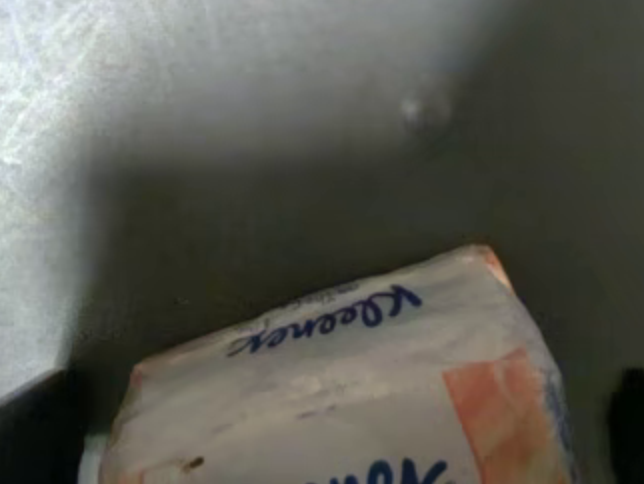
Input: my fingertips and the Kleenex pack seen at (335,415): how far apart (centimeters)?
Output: 2.7 cm
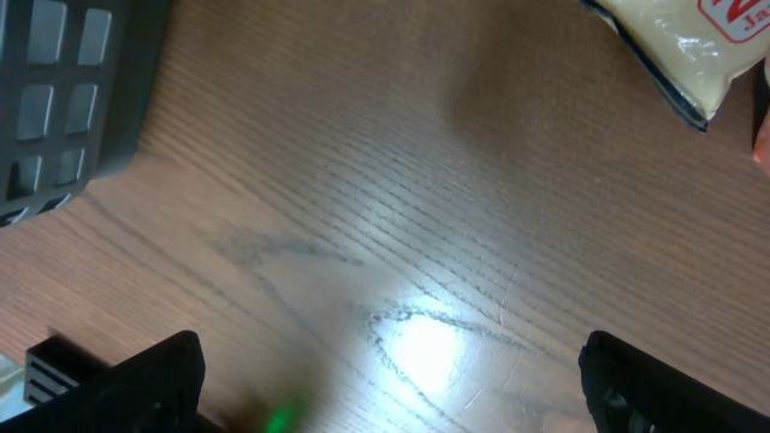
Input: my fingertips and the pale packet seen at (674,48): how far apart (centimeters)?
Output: 14.0 cm
